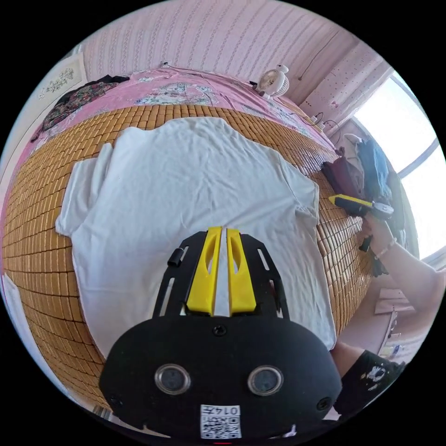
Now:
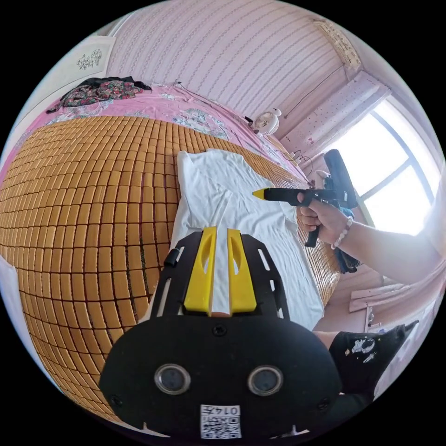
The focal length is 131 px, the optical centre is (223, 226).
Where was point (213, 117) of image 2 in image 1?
[199, 85]
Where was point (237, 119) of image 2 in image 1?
[236, 84]
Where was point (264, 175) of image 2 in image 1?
[264, 142]
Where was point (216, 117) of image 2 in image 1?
[203, 85]
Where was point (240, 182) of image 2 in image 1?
[210, 158]
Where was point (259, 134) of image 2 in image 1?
[267, 96]
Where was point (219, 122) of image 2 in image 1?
[206, 88]
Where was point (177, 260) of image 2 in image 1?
on the gripper
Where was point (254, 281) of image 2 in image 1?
on the gripper
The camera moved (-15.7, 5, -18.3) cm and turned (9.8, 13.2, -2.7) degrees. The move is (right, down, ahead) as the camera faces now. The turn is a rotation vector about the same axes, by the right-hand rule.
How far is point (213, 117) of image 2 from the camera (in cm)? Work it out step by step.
In image 1: (199, 85)
Lens distortion: too large to triangulate
Estimated depth ≈ 77.1 cm
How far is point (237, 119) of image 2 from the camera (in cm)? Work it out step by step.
In image 1: (236, 84)
Lens distortion: too large to triangulate
Estimated depth ≈ 105.9 cm
